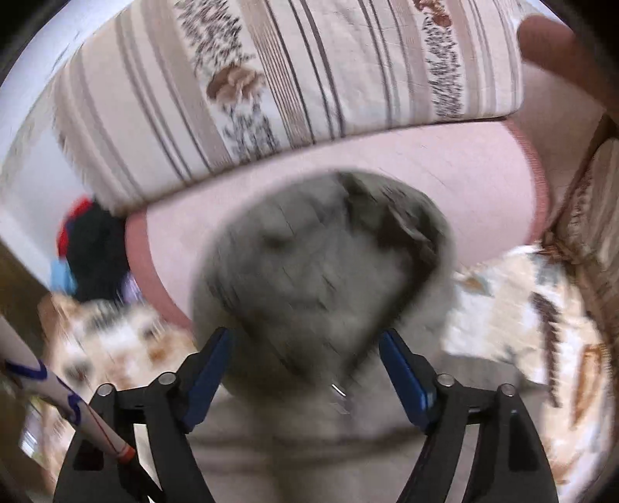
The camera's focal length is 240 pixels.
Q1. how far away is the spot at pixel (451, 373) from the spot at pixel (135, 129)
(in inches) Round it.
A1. About 19 in.

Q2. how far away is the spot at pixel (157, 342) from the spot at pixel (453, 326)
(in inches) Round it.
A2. About 19 in.

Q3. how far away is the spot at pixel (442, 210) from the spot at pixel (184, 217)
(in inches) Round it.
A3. About 14 in.

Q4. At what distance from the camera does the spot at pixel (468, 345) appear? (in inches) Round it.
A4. About 10 in.

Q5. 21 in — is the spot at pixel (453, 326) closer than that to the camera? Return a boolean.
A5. True

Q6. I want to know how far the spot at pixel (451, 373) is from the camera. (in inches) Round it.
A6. About 9 in.

